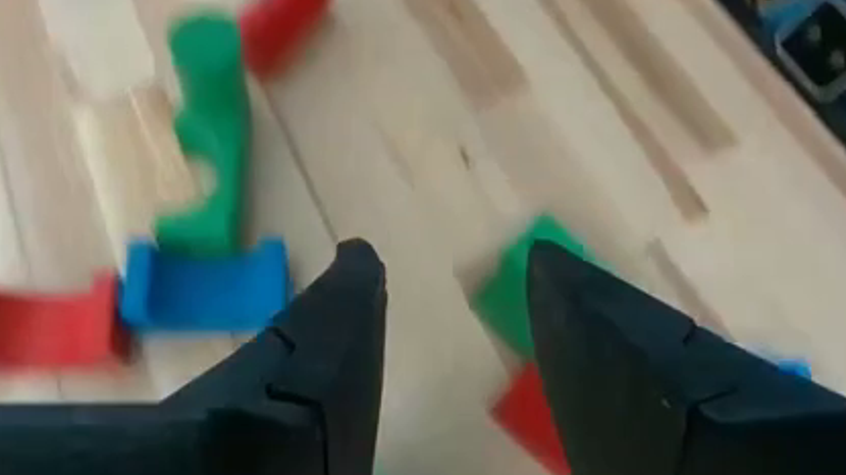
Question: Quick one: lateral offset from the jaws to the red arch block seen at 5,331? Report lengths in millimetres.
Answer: 157 mm to the left

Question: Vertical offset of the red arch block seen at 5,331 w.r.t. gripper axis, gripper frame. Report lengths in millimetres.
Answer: 89 mm down

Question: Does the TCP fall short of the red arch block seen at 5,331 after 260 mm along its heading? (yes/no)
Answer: No

